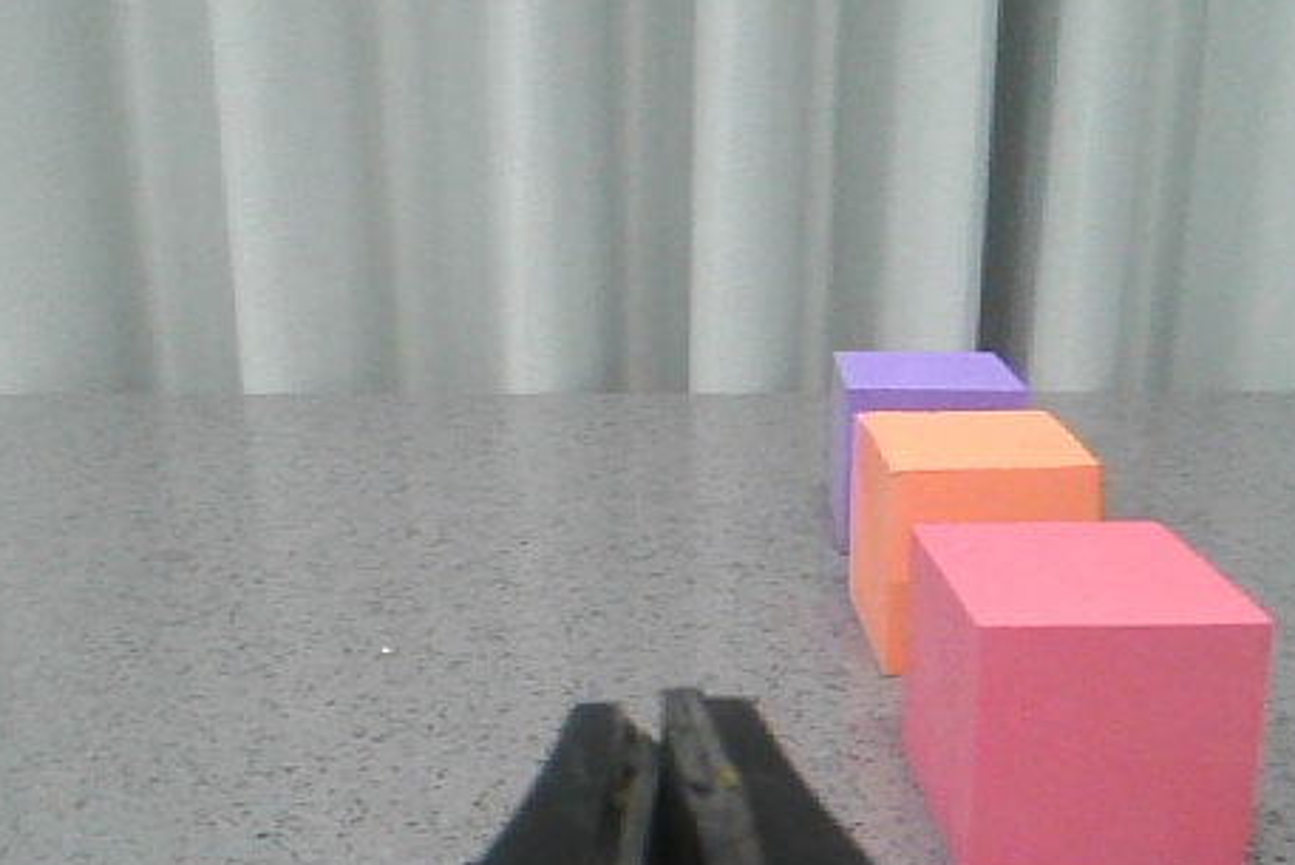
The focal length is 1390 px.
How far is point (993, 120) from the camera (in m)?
0.701
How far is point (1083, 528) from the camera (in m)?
0.326
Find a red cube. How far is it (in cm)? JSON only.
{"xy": [1089, 665], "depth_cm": 27.6}
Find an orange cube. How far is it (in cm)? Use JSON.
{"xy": [925, 466], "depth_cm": 37.3}
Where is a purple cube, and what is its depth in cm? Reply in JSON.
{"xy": [874, 381], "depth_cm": 47.7}
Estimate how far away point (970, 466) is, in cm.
37.3
